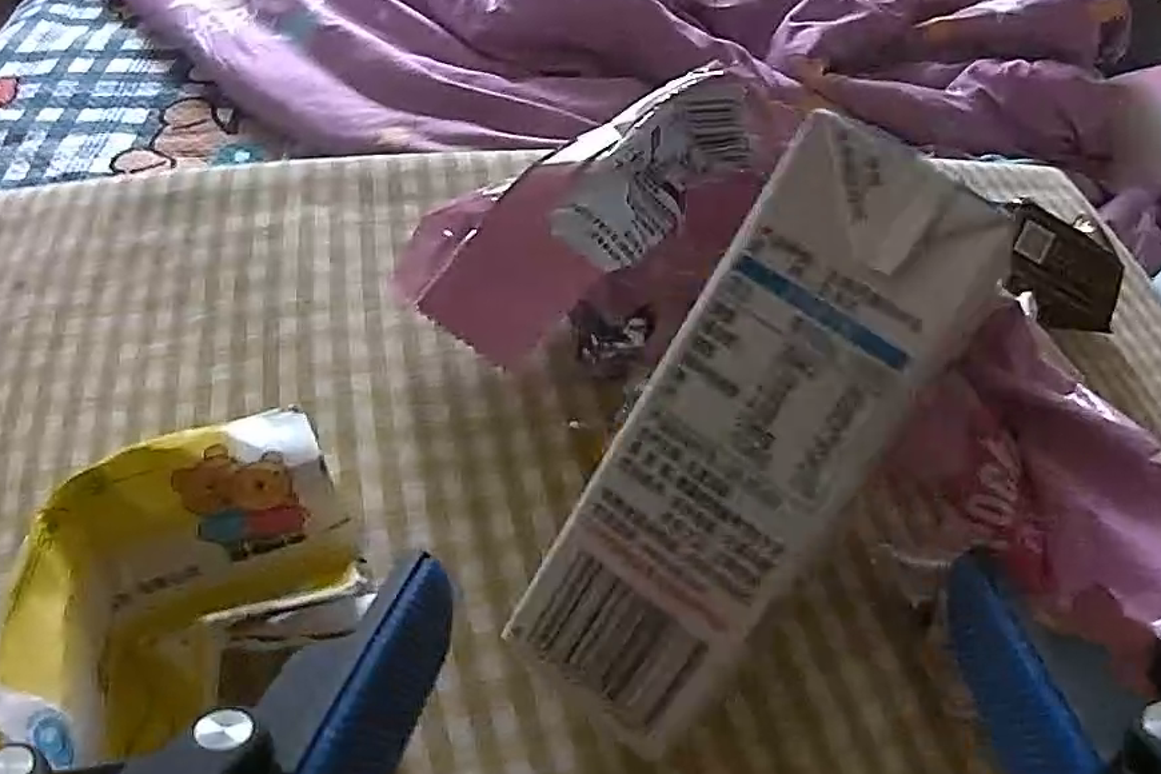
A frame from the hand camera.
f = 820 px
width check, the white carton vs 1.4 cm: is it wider Yep
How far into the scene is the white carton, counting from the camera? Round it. In this image, the depth of the white carton is roughly 12 cm.
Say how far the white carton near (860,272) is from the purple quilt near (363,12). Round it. A string stretched from the white carton near (860,272) to the purple quilt near (363,12) would measure 100 cm.
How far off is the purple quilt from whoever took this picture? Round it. The distance from the camera to the purple quilt is 91 cm.
